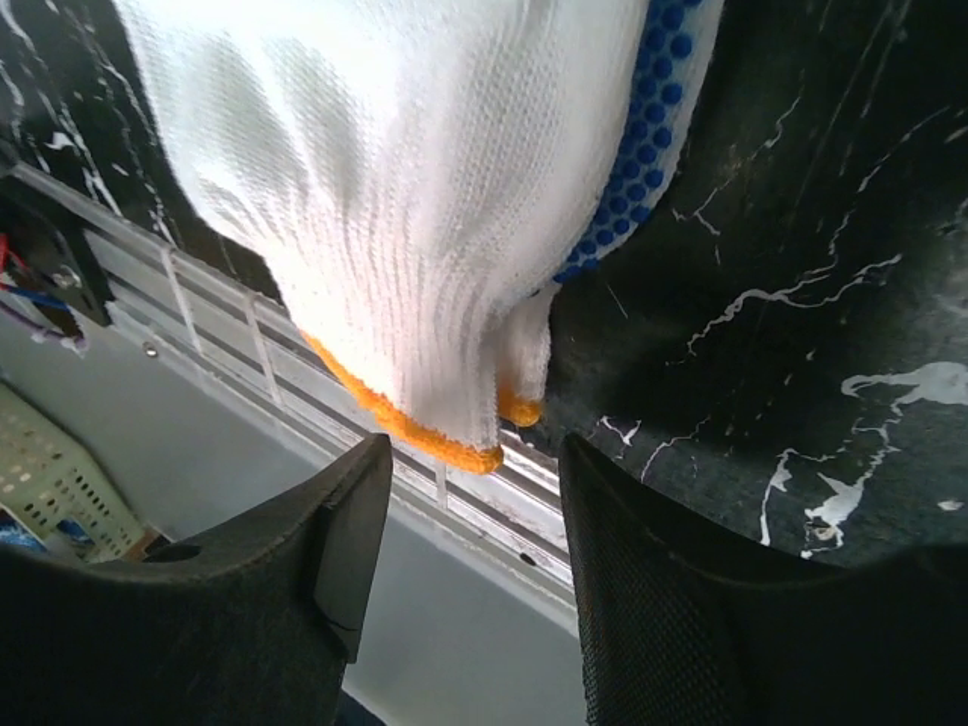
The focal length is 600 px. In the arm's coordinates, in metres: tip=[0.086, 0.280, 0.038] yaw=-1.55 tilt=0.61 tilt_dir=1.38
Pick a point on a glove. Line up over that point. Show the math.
Glove: pixel (409, 152)
Going straight down, the gripper lands at: (475, 447)
Error right in the picture ~ -0.018 m
Error up in the picture ~ 0.069 m
Picture right, in the arm's axes = (cos(yaw), sin(yaw)) = (cos(-1.55), sin(-1.55)) = (0.021, -1.000)
Picture up, in the arm's axes = (-sin(yaw), cos(yaw)) = (1.000, 0.021)
Move = error right * picture right + error up * picture up = -0.018 * (0.021, -1.000) + 0.069 * (1.000, 0.021) = (0.069, 0.019) m
New position = tip + move = (0.086, 0.280) + (0.069, 0.019) = (0.155, 0.299) m
Length of the move = sqrt(0.069**2 + 0.019**2) = 0.072 m
Already lined up (within 0.02 m)? 0.072 >= 0.02, so no
